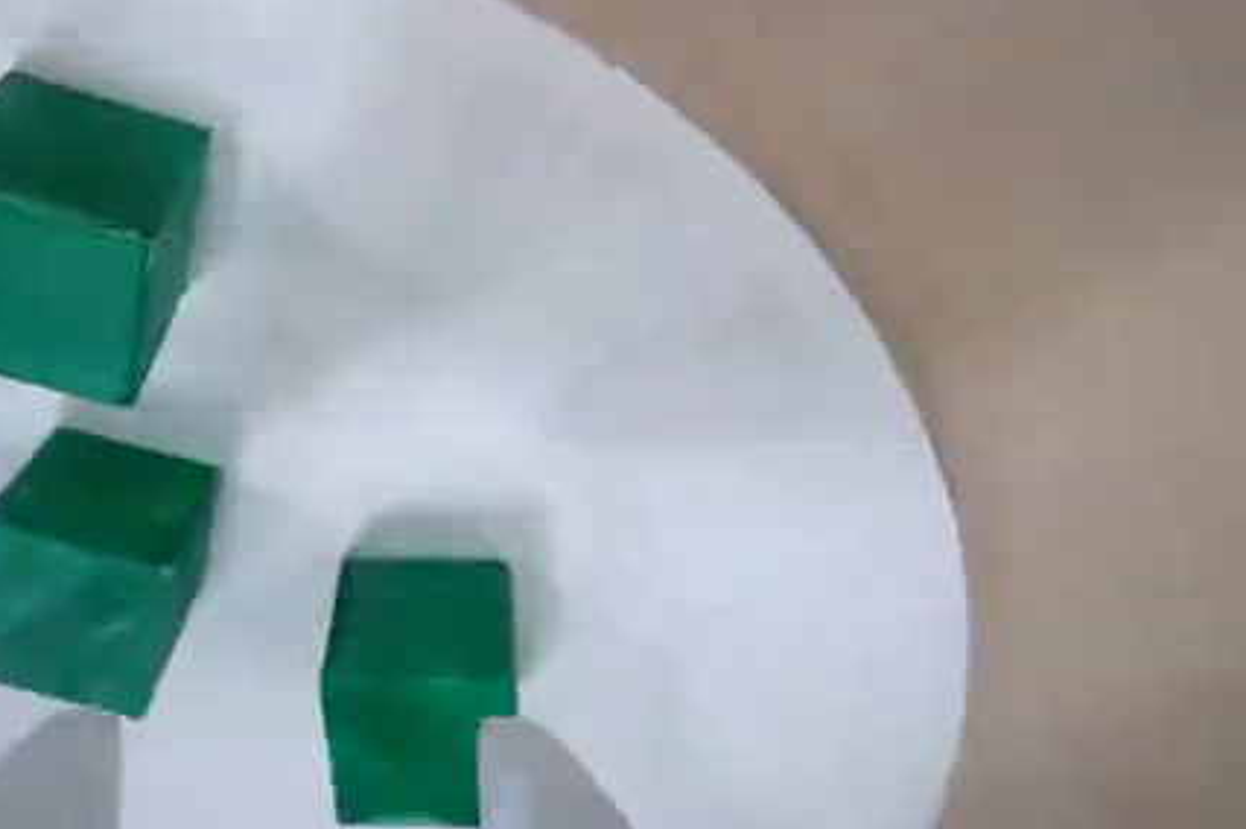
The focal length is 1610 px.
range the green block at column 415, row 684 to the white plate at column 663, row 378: 3 centimetres.
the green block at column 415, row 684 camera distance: 13 centimetres.
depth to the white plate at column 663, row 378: 14 centimetres.
